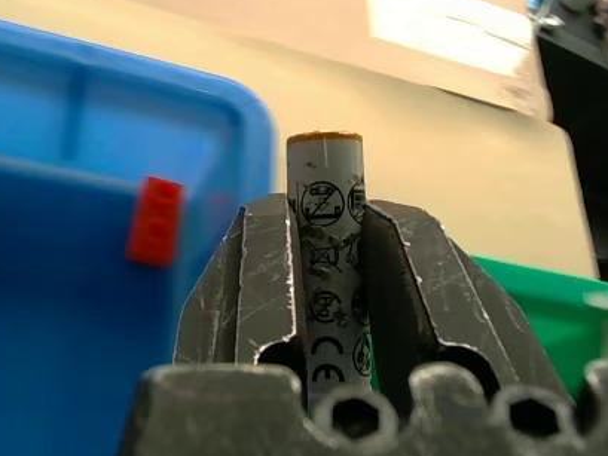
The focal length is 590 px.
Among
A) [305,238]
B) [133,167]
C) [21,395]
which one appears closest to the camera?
[305,238]

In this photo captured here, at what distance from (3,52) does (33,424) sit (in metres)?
0.112

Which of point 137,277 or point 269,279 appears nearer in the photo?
point 269,279

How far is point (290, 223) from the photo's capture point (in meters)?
0.092

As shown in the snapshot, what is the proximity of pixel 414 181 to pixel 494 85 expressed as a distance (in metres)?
0.108

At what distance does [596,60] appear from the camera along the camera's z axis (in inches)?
34.92

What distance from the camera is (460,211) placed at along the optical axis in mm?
292

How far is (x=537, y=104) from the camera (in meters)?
0.361

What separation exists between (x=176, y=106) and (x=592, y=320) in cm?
16.3

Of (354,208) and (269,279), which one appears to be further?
(354,208)

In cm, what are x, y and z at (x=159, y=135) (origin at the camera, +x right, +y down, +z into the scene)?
(-4.9, -3.1, 19.7)

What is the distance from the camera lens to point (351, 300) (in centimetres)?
10.0

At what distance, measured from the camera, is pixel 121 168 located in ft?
0.695

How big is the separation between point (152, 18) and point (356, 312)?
8.29 inches

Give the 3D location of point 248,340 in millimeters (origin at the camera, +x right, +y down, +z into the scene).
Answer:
(-6, 12, 64)

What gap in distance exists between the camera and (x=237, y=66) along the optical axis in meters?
0.271

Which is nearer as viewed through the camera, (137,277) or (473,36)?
(137,277)

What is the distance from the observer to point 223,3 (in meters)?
0.285

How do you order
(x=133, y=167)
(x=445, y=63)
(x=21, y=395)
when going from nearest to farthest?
(x=21, y=395) < (x=133, y=167) < (x=445, y=63)

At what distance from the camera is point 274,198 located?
0.332ft

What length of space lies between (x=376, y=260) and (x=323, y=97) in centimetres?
20.4

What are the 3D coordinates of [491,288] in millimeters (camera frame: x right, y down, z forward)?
(23, 8, 74)

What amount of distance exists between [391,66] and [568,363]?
17.8cm
